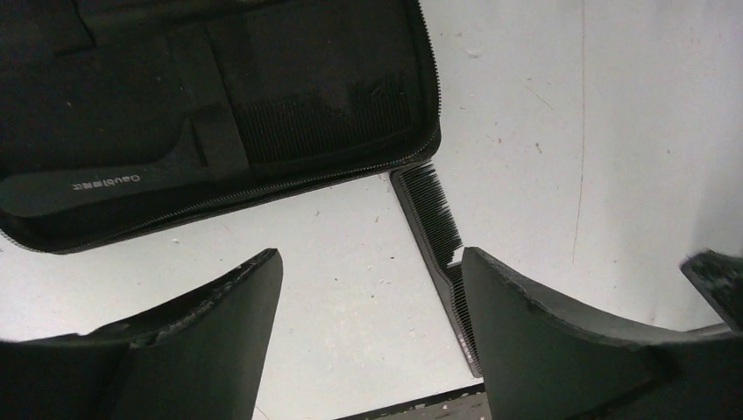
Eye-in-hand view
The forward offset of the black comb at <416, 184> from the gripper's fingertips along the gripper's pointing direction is 7.5 cm.
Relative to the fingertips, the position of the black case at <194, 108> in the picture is higher.
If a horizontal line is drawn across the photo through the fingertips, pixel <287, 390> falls below it.
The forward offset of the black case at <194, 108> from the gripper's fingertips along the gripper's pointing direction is 7.2 cm.
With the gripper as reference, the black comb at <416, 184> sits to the right.
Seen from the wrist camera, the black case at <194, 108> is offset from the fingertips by 8.4 cm to the left.
